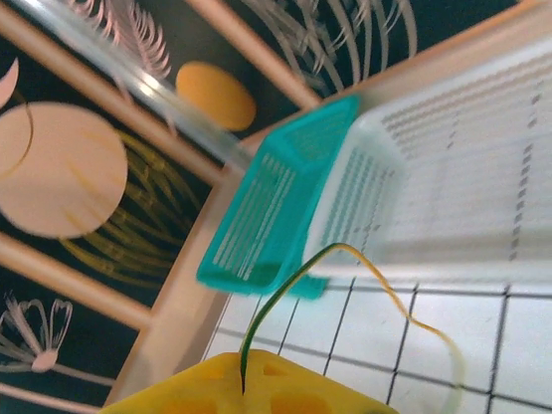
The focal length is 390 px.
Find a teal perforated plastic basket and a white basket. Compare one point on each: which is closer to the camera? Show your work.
Teal perforated plastic basket: at (255, 252), depth ≈ 76.7 cm
White basket: at (468, 219), depth ≈ 46.6 cm
Compare the depths: 46.6 < 76.7
Closer to the camera: white basket
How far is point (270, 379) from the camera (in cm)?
7.5
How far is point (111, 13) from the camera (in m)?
0.696
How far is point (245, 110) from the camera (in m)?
0.795
